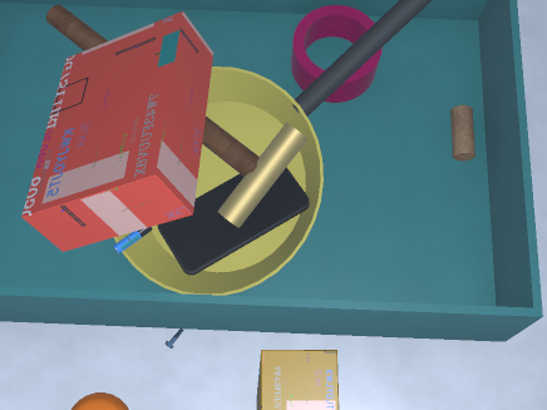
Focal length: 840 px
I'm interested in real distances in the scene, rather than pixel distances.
[request] Measure pixel (213, 103) to pixel (271, 31), straight line. Tell me briefly.
[reply] That's roughly 0.15 m.
[request] Distance of the cylinder at (462, 133) from the lens? Tell me briefly.
[reply] About 0.94 m.
[request] Tell which is farther away: pixel (364, 192) or pixel (262, 183). Tell me briefly.
[reply] Probably pixel (364, 192).
[request] Depth comparison between pixel (271, 31) and the phone at (222, 236): which is farther? Tell me briefly.
[reply] Pixel (271, 31) is the farther one.
[request] Judging from the image, how far is pixel (262, 183) from the cylinder at (462, 133)? Tell me briefly.
[reply] About 0.27 m apart.
[request] What's the distance from my viewpoint to pixel (335, 233)? Tell me briefly.
[reply] 0.92 m from the camera.
